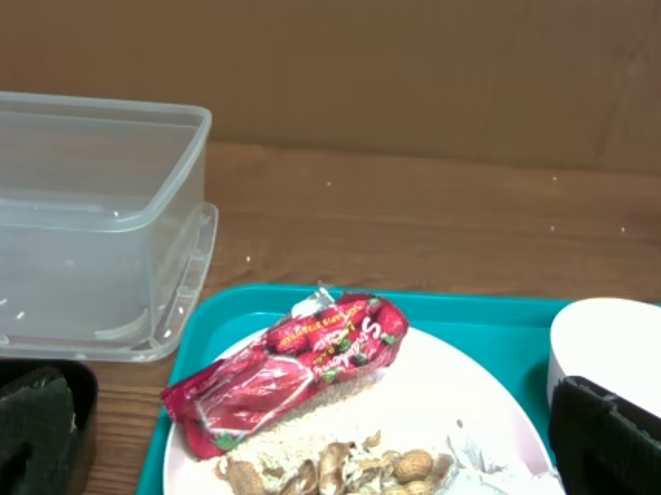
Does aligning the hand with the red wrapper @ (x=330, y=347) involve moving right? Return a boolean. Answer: True
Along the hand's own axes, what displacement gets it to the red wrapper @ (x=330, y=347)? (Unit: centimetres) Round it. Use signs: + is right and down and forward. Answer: [1, 12, 15]
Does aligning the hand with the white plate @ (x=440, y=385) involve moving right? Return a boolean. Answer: True
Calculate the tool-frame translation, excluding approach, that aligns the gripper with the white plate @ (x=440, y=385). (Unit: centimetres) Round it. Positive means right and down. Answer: [8, 15]
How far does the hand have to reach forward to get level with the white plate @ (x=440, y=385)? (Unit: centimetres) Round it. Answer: 15
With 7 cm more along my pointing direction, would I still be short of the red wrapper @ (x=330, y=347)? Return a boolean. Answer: True
